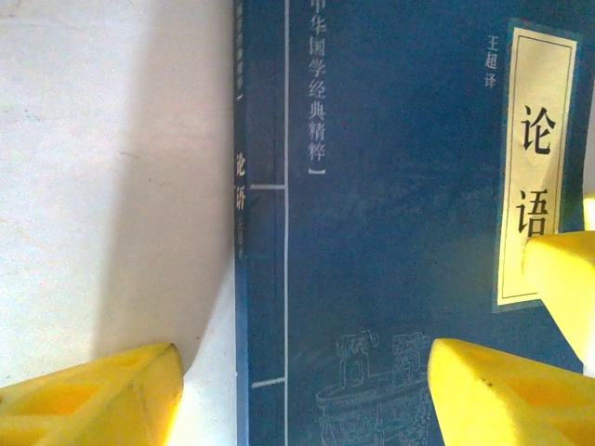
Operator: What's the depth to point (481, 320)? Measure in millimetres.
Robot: 127mm from the camera.
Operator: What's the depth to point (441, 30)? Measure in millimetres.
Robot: 110mm from the camera.
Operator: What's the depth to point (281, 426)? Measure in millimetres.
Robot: 102mm from the camera.
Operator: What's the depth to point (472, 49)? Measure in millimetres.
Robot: 116mm from the camera.
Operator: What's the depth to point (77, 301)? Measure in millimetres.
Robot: 84mm from the camera.
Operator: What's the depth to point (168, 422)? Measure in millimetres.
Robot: 87mm from the camera.
